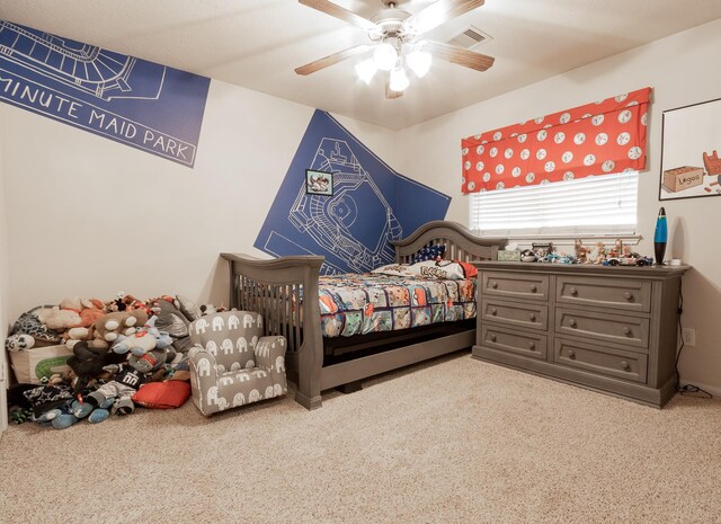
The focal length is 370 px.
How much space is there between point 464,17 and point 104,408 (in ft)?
10.2

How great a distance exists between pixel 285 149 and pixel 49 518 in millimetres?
3100

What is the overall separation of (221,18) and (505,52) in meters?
1.98

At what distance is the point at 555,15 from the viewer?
2262 mm

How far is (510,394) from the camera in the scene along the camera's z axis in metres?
2.37

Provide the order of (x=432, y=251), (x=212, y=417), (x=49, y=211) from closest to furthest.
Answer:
(x=212, y=417), (x=49, y=211), (x=432, y=251)

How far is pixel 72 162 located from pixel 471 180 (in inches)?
132

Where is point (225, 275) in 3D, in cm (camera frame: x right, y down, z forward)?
(-121, 12, 331)

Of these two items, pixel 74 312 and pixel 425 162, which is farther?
pixel 425 162

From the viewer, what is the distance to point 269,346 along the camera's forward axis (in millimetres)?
2248

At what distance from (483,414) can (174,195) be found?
9.17ft

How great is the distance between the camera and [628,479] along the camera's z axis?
1.51 metres

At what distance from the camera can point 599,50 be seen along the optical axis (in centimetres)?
269

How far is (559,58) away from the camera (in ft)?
9.20

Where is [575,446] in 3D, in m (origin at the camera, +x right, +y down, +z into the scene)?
(1.02, 0.88, 1.76)

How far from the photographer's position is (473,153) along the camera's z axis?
12.2 ft

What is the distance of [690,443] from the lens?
1786mm

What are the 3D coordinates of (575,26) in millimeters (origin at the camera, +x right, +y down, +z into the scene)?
(1389, -1524, 2387)

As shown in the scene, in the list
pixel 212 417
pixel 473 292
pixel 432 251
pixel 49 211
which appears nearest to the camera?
pixel 212 417

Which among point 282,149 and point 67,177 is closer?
point 67,177

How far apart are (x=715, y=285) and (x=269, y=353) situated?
113 inches

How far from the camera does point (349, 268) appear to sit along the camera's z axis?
13.7 feet
